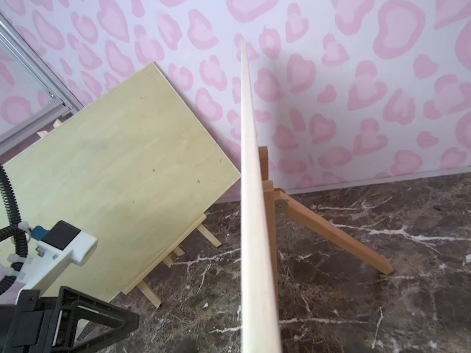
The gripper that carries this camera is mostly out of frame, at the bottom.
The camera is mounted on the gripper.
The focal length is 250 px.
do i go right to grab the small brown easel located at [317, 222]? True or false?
true

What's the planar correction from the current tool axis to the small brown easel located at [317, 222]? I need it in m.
right: 0.059 m and down: 0.058 m

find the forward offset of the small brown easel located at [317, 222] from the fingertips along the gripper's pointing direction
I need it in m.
0.199 m

